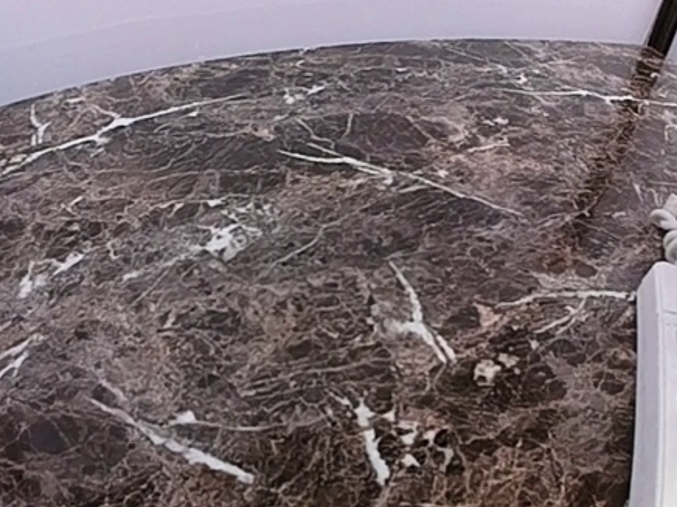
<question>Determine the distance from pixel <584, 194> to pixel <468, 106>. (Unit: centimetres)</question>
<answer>Approx. 13.2 cm.</answer>
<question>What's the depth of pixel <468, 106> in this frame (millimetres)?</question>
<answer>Approx. 443 mm.</answer>
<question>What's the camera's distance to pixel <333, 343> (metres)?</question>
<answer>Approx. 0.256 m.</answer>
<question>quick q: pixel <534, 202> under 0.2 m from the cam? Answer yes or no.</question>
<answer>No.</answer>
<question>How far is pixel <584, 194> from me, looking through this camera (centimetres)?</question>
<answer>Approx. 36.9 cm.</answer>
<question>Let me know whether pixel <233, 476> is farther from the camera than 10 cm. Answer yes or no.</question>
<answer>Yes.</answer>
